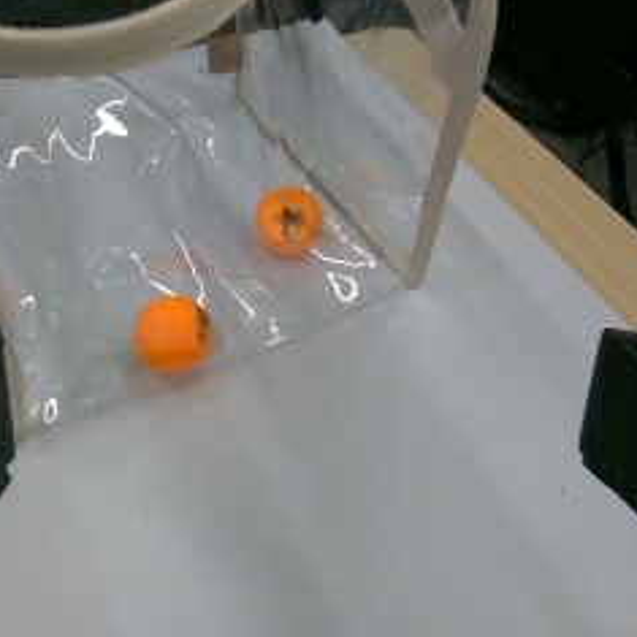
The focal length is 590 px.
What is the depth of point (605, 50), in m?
1.333
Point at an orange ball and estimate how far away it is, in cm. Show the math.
Position in the image: (172, 321)
Endpoints: (134, 334), (212, 334)
Span in the image = 212 - 134 = 78 px
Physical span ~ 3.9 cm
Depth = focal length * physical span / span in the image = 590 * 3.9 / 78 = 29.5 cm
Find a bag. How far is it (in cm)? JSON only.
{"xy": [134, 139], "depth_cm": 39.7}
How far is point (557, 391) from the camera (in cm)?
31.9
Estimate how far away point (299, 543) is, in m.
0.265
